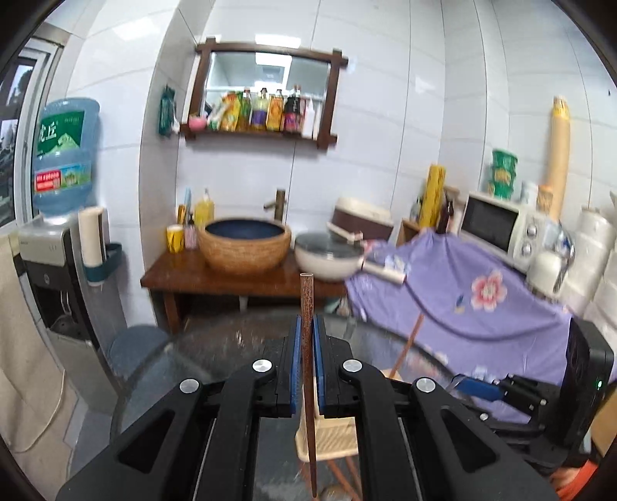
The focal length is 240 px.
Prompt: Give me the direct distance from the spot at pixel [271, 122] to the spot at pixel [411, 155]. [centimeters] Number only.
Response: 82.1

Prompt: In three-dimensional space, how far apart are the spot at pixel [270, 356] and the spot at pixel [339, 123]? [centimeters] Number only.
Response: 124.9

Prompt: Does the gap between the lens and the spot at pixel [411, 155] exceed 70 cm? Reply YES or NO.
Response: YES

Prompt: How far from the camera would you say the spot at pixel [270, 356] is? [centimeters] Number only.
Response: 8.8

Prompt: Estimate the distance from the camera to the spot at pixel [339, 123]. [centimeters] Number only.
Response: 107.7

